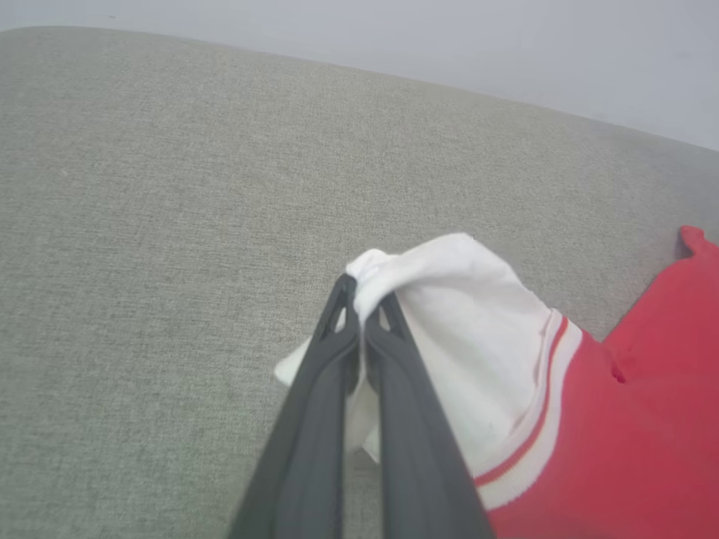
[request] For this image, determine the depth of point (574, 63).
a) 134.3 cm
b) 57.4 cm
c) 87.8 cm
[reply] b
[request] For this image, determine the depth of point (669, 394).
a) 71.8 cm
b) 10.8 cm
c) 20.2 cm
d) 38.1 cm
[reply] c
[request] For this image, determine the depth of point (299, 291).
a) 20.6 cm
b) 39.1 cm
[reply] a
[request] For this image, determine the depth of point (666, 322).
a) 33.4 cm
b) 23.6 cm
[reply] b
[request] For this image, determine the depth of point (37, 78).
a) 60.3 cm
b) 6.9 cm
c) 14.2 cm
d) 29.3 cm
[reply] d
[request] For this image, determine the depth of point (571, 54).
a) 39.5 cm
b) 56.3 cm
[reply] b
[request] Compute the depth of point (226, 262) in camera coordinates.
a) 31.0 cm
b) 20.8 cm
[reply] b
